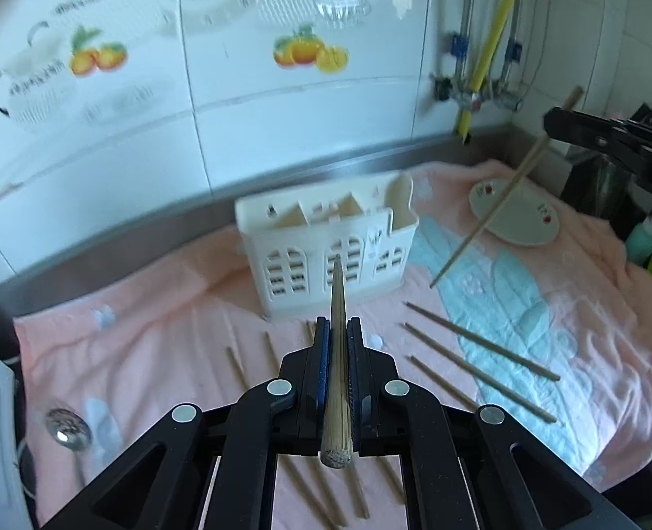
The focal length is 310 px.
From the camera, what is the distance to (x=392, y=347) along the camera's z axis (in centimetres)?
35.0

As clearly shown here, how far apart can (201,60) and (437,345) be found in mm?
420

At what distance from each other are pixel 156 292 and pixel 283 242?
209mm

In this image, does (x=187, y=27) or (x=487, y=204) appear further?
(x=487, y=204)

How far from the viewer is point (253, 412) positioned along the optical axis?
0.230 feet

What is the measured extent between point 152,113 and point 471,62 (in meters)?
0.500

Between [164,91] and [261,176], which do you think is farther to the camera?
[261,176]

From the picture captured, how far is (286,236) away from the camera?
0.896ft

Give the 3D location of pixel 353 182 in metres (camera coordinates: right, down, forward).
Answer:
(0.030, -0.091, 0.333)

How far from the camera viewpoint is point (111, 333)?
0.336m

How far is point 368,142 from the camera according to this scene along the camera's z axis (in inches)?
17.38

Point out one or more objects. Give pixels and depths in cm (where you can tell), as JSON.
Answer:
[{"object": "white utensil holder", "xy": [331, 246], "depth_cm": 29.8}, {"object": "small white dish", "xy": [531, 221], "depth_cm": 48.5}, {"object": "wooden chopstick", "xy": [337, 366], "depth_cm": 9.3}, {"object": "metal spoon", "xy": [68, 431]}]

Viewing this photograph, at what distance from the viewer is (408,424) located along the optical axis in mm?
66

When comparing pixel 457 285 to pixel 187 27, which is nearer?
pixel 187 27

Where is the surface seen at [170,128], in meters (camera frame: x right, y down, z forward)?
(-0.176, -0.150, 0.289)

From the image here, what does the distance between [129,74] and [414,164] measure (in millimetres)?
435

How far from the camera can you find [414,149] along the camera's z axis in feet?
1.508

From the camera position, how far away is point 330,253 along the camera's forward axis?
11.98 inches
